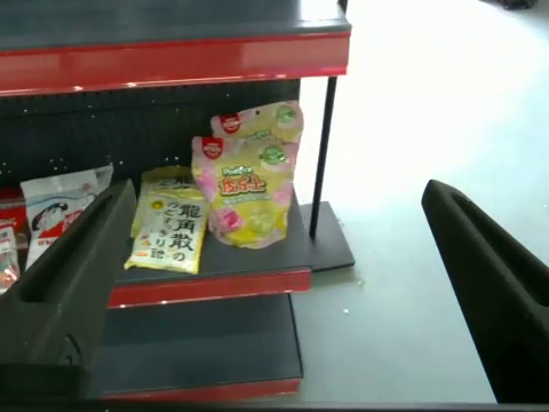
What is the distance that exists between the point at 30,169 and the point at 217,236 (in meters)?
0.454

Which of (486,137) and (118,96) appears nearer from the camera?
(118,96)

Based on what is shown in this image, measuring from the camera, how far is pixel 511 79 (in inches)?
76.73

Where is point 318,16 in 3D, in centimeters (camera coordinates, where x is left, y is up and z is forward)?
(-4.4, 19.0, 38.2)

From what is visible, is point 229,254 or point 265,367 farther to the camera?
point 265,367

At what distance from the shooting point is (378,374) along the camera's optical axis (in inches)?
41.25

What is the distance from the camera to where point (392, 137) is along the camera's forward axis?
1663mm

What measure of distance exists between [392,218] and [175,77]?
3.857ft

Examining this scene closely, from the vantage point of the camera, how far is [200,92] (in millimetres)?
713

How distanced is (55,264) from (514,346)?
0.336 ft

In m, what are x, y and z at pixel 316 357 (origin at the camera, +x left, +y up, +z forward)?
(-0.117, -0.427, 1.067)

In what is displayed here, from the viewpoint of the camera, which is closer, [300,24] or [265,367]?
[300,24]

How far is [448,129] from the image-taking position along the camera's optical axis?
1.709m

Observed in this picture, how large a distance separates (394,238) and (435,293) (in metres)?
0.222

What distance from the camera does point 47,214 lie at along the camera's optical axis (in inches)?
26.67

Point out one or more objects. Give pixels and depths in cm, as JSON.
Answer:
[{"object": "yellow bag", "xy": [167, 223], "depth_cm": 69.8}]

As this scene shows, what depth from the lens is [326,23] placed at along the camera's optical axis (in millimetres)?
367

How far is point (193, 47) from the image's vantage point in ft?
1.139
